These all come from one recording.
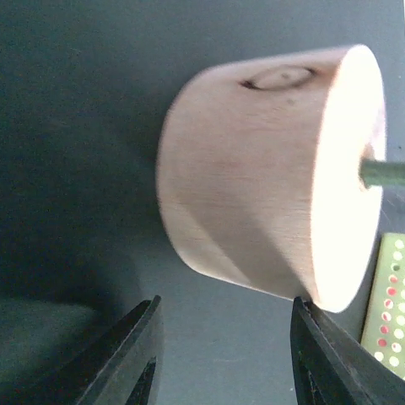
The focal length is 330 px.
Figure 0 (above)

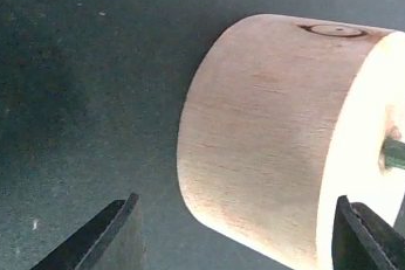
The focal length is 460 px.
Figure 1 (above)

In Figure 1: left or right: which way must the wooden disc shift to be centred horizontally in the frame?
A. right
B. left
B. left
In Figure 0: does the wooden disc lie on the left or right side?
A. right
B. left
A. right
